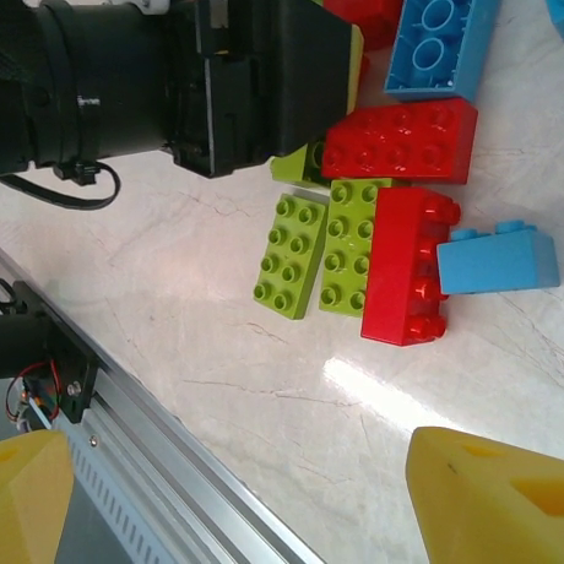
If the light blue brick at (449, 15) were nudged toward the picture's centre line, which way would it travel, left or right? left
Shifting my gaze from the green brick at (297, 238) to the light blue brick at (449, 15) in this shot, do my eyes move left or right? right
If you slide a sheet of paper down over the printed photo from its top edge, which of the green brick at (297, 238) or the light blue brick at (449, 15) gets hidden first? the light blue brick
